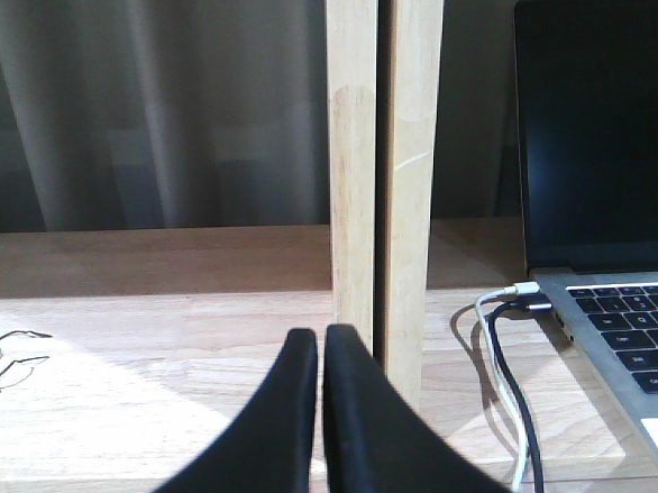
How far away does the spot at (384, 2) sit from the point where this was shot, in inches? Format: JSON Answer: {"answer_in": 8.1}
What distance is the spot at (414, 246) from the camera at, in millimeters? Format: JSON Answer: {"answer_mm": 244}
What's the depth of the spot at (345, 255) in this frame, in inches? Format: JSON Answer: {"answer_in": 9.4}
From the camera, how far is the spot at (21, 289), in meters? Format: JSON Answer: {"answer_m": 0.464}
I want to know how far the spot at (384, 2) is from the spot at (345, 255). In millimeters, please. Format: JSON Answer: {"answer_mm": 102}
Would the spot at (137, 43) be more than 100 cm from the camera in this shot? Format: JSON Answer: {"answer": false}
